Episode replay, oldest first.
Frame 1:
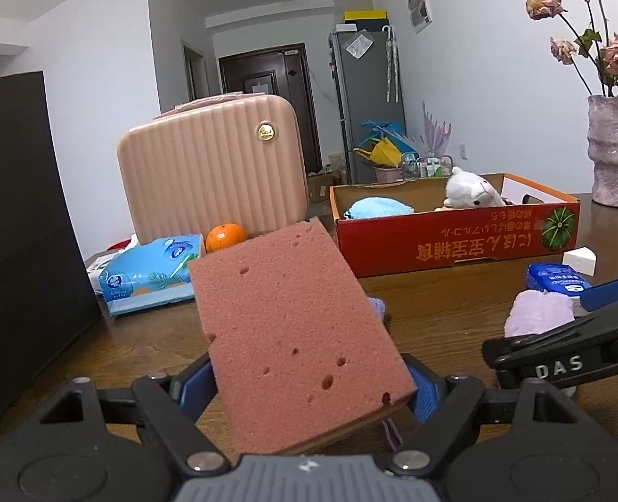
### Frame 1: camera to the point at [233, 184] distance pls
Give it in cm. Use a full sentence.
The picture puts the point at [233, 184] at a depth of 53.5 centimeters.

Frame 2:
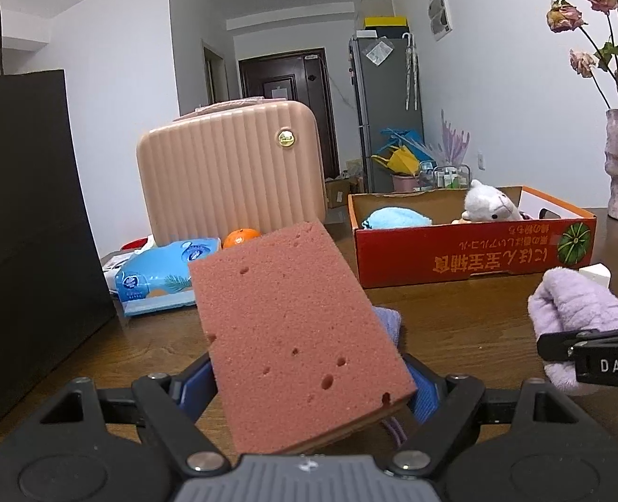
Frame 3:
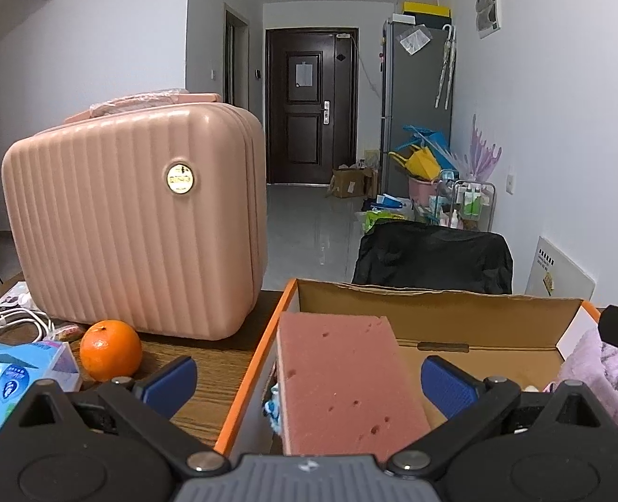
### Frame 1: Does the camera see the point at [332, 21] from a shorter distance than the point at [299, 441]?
no

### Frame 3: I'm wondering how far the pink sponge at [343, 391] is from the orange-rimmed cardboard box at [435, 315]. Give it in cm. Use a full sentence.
The 3D distance between the orange-rimmed cardboard box at [435, 315] and the pink sponge at [343, 391] comes to 20.2 centimeters.

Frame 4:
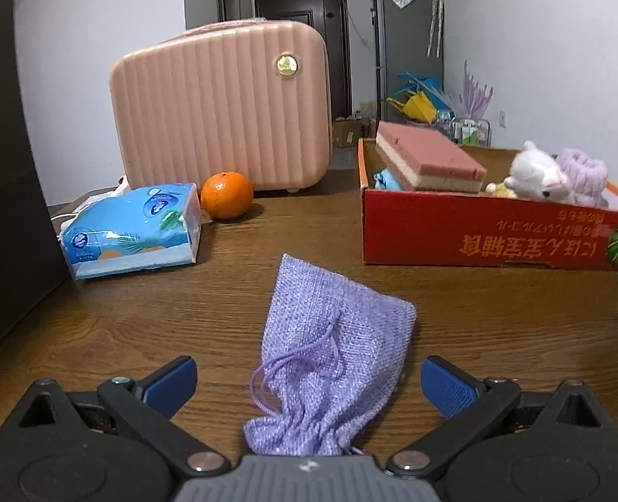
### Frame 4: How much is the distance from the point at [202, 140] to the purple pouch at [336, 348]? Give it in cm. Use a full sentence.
The point at [202, 140] and the purple pouch at [336, 348] sit about 36.5 centimeters from each other.

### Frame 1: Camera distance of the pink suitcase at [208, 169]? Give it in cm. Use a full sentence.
From the lens, the pink suitcase at [208, 169] is about 52.5 centimeters away.

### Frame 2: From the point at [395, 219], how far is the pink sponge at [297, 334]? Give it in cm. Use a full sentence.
The actual distance between the point at [395, 219] and the pink sponge at [297, 334] is close to 31.4 centimeters.

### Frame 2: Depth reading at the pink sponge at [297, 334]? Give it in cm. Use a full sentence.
Along the camera's viewing axis, the pink sponge at [297, 334] is 13.0 centimeters out.

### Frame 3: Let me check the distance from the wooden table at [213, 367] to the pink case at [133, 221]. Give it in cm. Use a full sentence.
The wooden table at [213, 367] and the pink case at [133, 221] sit about 15.7 centimeters from each other.

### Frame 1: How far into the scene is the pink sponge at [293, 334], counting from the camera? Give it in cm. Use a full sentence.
The picture puts the pink sponge at [293, 334] at a depth of 13.0 centimeters.

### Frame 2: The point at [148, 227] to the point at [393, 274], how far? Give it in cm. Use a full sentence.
A string stretched from the point at [148, 227] to the point at [393, 274] would measure 281.4 centimeters.

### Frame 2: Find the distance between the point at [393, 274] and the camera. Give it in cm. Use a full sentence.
The point at [393, 274] is at a depth of 38.7 centimeters.

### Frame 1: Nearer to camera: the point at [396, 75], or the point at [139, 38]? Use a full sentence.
Looking at the point at [396, 75] and the point at [139, 38], what sits nearer the lens is the point at [139, 38].

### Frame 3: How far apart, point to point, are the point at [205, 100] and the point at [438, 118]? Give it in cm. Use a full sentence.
In the real scene, the point at [205, 100] and the point at [438, 118] are separated by 263.8 centimeters, point to point.

